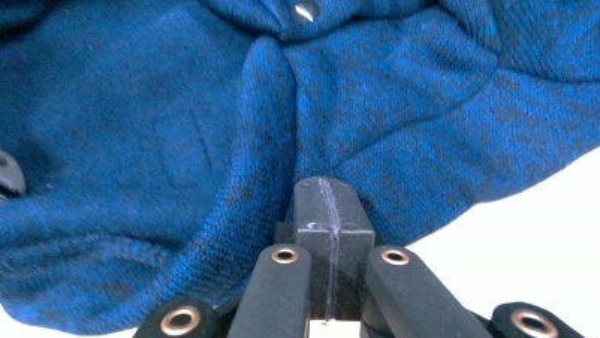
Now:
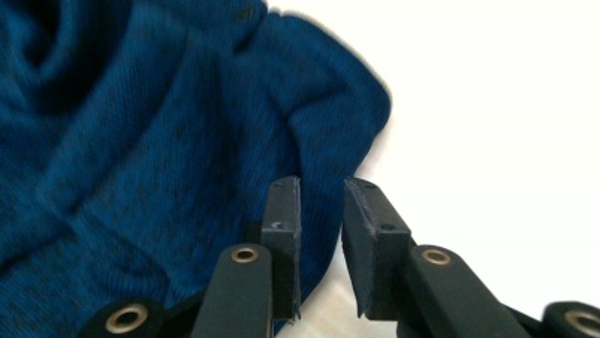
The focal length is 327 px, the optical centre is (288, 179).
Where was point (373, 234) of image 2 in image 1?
on the gripper
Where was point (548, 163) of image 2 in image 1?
out of view
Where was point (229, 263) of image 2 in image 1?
on the gripper
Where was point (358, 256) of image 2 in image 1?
on the gripper
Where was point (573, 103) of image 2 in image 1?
out of view
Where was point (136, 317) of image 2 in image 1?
on the gripper
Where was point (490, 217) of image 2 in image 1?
out of view
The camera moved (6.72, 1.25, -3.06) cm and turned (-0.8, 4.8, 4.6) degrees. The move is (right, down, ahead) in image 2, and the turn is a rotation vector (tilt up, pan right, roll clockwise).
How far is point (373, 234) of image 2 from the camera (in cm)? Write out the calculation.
In image 1: it moves with the camera, so can't triangulate
Depth ≈ 7.1 cm
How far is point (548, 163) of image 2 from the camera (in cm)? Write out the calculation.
In image 1: out of view, so can't triangulate
Depth ≈ 14.6 cm
